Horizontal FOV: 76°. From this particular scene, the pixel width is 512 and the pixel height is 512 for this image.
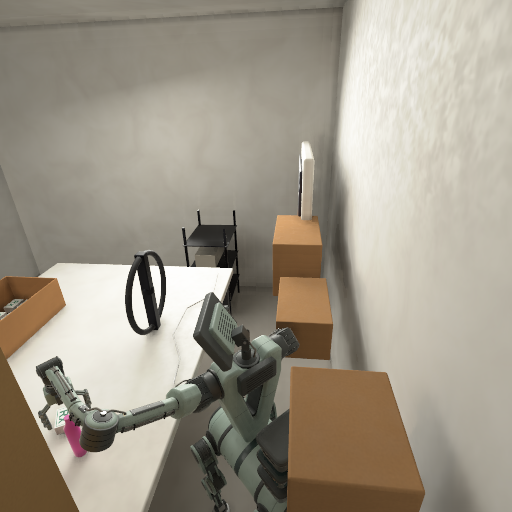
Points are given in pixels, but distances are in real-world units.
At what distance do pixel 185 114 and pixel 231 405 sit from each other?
2636mm

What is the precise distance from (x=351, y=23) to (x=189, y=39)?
137.0 cm

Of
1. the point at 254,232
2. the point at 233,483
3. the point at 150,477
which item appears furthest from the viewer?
the point at 254,232

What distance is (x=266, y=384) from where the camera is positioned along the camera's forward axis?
1313 mm

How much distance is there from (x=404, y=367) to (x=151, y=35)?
311.5cm

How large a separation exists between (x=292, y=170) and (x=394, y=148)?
206.0 cm

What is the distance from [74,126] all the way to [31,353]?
232.3cm

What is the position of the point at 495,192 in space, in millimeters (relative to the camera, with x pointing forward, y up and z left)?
(544, 105, -397)

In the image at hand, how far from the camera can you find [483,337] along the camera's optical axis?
0.567 metres

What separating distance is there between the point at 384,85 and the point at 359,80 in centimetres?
59.5

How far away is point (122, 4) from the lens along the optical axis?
2.283 metres

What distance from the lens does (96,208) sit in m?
3.527

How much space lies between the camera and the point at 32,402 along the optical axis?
1.482 meters

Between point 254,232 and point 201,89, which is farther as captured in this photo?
point 254,232

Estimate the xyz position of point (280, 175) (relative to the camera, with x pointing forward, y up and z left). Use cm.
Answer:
(314.9, 77.4, -23.5)

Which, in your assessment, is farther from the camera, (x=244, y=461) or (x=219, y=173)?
(x=219, y=173)

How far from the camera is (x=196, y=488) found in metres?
1.828

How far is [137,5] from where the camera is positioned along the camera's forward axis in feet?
7.607

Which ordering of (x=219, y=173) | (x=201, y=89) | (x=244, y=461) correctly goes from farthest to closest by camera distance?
(x=219, y=173)
(x=201, y=89)
(x=244, y=461)

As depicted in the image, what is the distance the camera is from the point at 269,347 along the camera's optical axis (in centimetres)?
127.2

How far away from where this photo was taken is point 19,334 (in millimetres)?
1808

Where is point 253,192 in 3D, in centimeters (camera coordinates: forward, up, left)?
(325.3, 63.1, 2.5)
